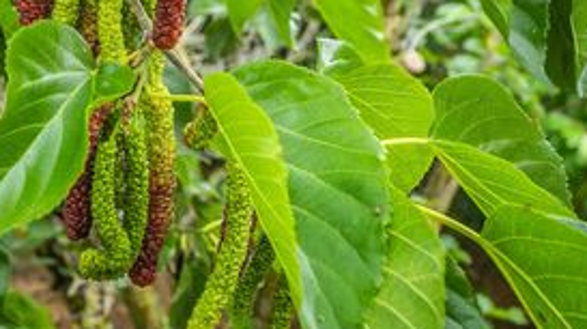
Query: Which object is physically larger, the thin stem @ (452, 224) or the ripening mulberry @ (158, 173)? Reply in plain English.
Result: The ripening mulberry is the bigger object.
Query: What's the distance from my viewpoint to the ripening mulberry @ (158, 173)? Reply in plain English.
Result: About 516 mm from the camera.
Query: how far away is the large green leaf @ (22, 145) from the camera in this shot
Reply in plain English.
Result: 491 mm, roughly.
